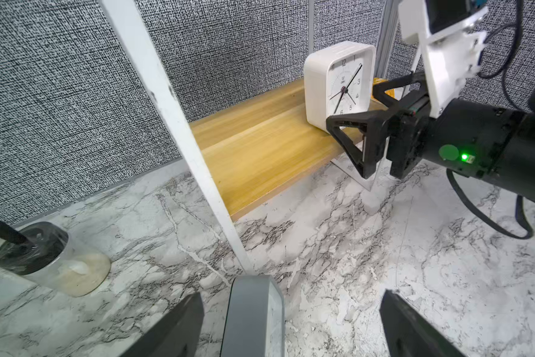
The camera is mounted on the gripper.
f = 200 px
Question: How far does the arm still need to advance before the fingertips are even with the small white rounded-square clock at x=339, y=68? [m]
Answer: approximately 0.203 m

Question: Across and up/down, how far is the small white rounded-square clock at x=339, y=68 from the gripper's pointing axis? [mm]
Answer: 59 mm right, 95 mm up

